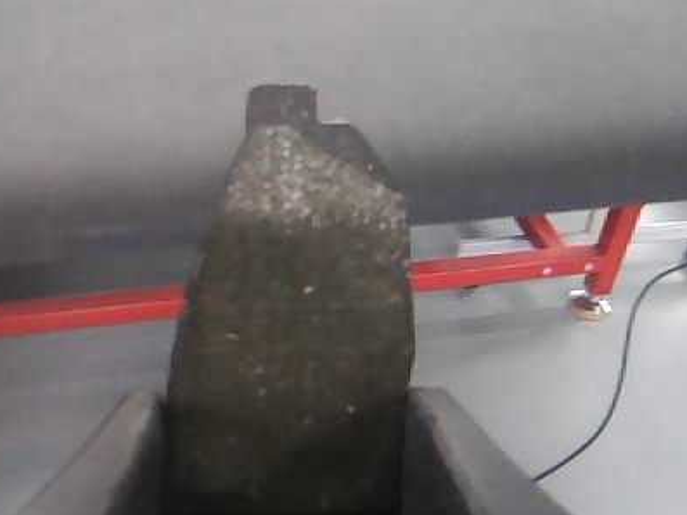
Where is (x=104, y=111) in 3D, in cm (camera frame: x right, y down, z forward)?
(-18.6, -11.4, 65.2)

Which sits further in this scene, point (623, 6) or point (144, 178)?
point (623, 6)

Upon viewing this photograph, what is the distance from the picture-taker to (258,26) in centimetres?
78.1

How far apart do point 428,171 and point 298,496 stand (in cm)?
55.1

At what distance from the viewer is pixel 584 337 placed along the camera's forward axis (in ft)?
5.467

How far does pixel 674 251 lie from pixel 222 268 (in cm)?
191.2

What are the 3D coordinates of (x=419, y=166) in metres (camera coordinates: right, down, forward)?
(0.058, -0.069, 0.653)

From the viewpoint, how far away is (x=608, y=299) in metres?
1.753

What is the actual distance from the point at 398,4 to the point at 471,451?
2.565 ft

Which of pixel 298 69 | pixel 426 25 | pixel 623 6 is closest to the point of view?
pixel 298 69

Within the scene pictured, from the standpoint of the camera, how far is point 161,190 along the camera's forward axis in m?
0.610

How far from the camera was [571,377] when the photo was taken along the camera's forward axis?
158.2 cm

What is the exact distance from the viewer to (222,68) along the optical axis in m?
0.714

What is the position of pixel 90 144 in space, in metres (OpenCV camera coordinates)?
(-0.187, -0.084, 0.619)

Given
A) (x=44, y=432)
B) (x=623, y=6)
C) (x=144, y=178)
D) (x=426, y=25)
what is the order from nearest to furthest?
(x=144, y=178) < (x=426, y=25) < (x=623, y=6) < (x=44, y=432)

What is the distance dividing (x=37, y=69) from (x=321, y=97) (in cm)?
23.8

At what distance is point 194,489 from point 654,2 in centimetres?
86.3

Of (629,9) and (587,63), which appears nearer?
(587,63)

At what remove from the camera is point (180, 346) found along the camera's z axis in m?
0.117

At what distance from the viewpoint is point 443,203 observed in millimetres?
668

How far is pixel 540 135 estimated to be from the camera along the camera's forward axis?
0.674m

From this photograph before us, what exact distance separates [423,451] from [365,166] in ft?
0.136

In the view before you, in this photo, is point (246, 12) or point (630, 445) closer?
point (246, 12)
